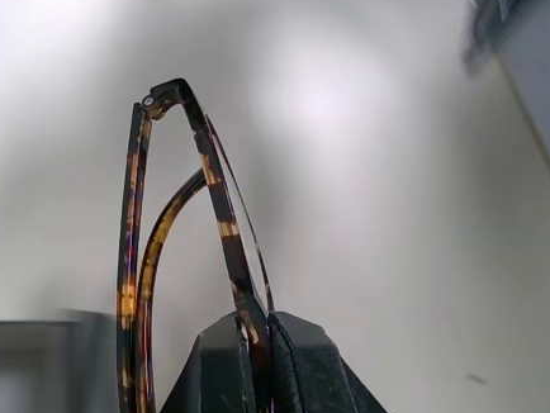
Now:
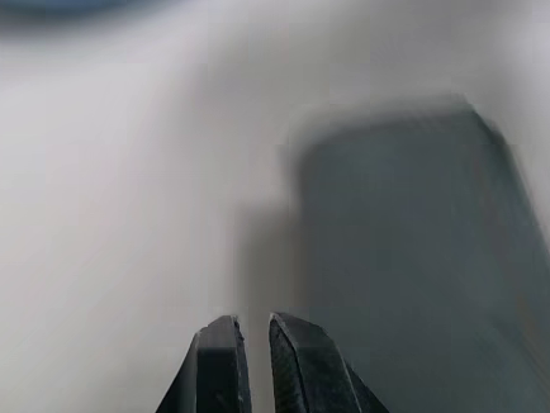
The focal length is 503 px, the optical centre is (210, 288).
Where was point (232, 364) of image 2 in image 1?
on the gripper
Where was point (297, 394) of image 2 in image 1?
on the gripper
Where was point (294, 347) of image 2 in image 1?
on the gripper
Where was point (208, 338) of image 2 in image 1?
on the gripper
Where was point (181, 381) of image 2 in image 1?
on the gripper
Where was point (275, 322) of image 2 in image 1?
on the gripper
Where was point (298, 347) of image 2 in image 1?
on the gripper
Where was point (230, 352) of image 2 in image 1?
on the gripper
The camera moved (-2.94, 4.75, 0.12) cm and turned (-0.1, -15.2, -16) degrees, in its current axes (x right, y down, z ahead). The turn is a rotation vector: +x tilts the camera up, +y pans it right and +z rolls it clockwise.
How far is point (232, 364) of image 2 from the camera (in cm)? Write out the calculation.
Same point in image 1: it moves with the camera, so can't triangulate
Estimated depth ~ 7.5 cm
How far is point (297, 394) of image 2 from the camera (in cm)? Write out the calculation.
Same point in image 1: it moves with the camera, so can't triangulate
Estimated depth ~ 7.0 cm
